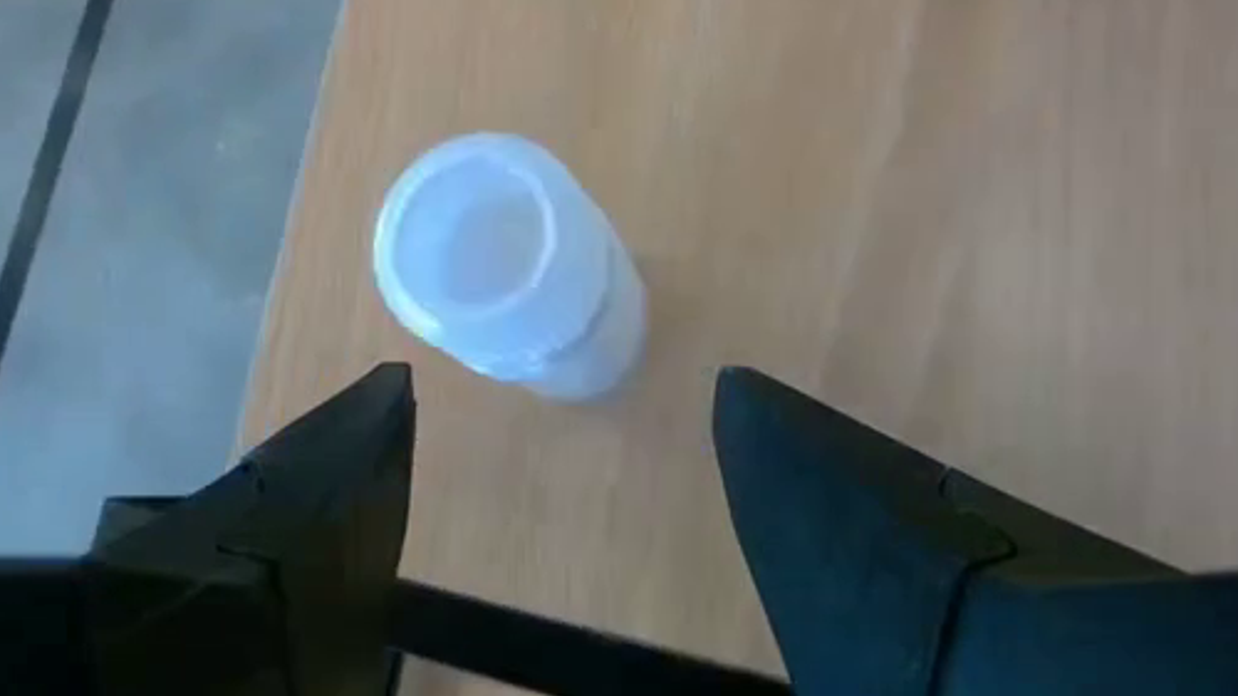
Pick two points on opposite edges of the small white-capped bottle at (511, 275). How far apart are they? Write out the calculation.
Physical span ≈ 2.9 cm
Edge pixels: (440, 347), (589, 198)
Span in pixels = sqrt((589 - 440)^2 + (347 - 198)^2) = 211 px
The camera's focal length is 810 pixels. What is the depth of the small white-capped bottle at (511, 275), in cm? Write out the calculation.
Distance from the camera = focal length * physical span / span in pixels = 810 * 2.9 / 211 = 11.1 cm
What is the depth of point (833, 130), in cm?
15.2
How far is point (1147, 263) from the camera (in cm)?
12.9
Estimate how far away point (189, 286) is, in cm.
144.3
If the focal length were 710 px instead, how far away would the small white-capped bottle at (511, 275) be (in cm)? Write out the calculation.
Distance from the camera = focal length * physical span / span in pixels = 710 * 2.9 / 211 = 9.8 cm
